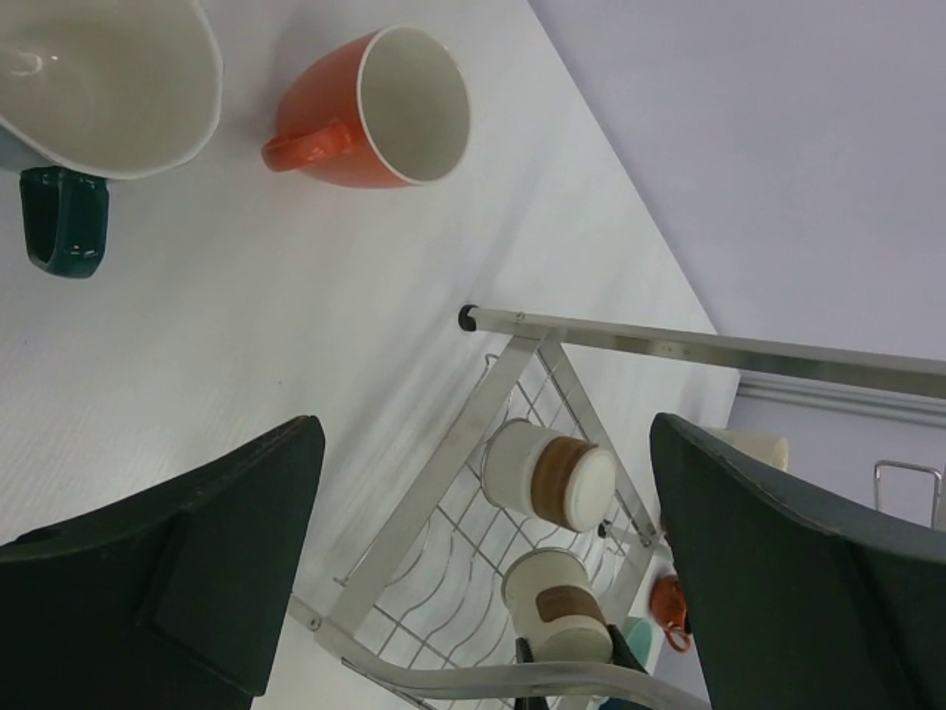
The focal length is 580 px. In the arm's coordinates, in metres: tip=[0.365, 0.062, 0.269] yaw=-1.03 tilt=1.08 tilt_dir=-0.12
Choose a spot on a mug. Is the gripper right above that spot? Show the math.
Mug: at (553, 477)
Spot straight below the gripper: (145, 363)
Offset right in the picture ~ 0.231 m
Offset up in the picture ~ -0.095 m
Picture right, in the arm's axes = (cos(yaw), sin(yaw)) = (cos(-1.03), sin(-1.03)) = (0.515, -0.857)
Picture up, in the arm's axes = (-sin(yaw), cos(yaw)) = (0.857, 0.515)
Move = offset right * picture right + offset up * picture up = 0.231 * (0.515, -0.857) + (-0.095) * (0.857, 0.515) = (0.038, -0.247) m
Goal = tip + move = (0.365, 0.062) + (0.038, -0.247) = (0.403, -0.185) m
Length of the move = sqrt(0.038**2 + (-0.247)**2) = 0.250 m
Lined up (within 0.02 m)? 0.250 >= 0.02, so no
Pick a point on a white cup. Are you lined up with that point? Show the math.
White cup: at (550, 599)
Spot straight below the gripper: (145, 363)
Offset right in the picture ~ 0.242 m
Offset up in the picture ~ -0.198 m
Picture right, in the arm's axes = (cos(yaw), sin(yaw)) = (cos(-1.03), sin(-1.03)) = (0.515, -0.857)
Picture up, in the arm's axes = (-sin(yaw), cos(yaw)) = (0.857, 0.515)
Move = offset right * picture right + offset up * picture up = 0.242 * (0.515, -0.857) + (-0.198) * (0.857, 0.515) = (-0.045, -0.309) m
Goal = tip + move = (0.365, 0.062) + (-0.045, -0.309) = (0.320, -0.247) m
Length of the move = sqrt((-0.045)**2 + (-0.309)**2) = 0.312 m
Lined up (within 0.02 m)? 0.312 >= 0.02, so no
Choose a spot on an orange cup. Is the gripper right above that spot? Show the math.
Orange cup: at (340, 132)
Spot straight below the gripper: (145, 363)
Offset right in the picture ~ 0.065 m
Offset up in the picture ~ 0.118 m
Picture right, in the arm's axes = (cos(yaw), sin(yaw)) = (cos(-1.03), sin(-1.03)) = (0.515, -0.857)
Picture up, in the arm's axes = (-sin(yaw), cos(yaw)) = (0.857, 0.515)
Move = offset right * picture right + offset up * picture up = 0.065 * (0.515, -0.857) + 0.118 * (0.857, 0.515) = (0.135, 0.005) m
Goal = tip + move = (0.365, 0.062) + (0.135, 0.005) = (0.500, 0.067) m
Length of the move = sqrt(0.135**2 + 0.005**2) = 0.135 m
Lined up (within 0.02 m)? 0.135 >= 0.02, so no
